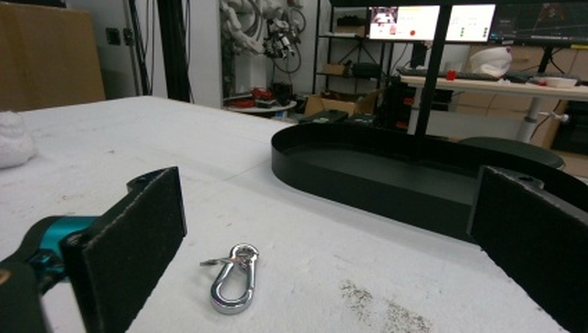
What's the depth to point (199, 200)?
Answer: ~264 mm
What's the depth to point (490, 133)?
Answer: ~1714 mm
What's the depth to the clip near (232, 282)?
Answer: ~177 mm
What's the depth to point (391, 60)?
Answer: ~2997 mm
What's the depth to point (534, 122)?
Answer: ~1565 mm
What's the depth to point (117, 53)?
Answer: ~2087 mm
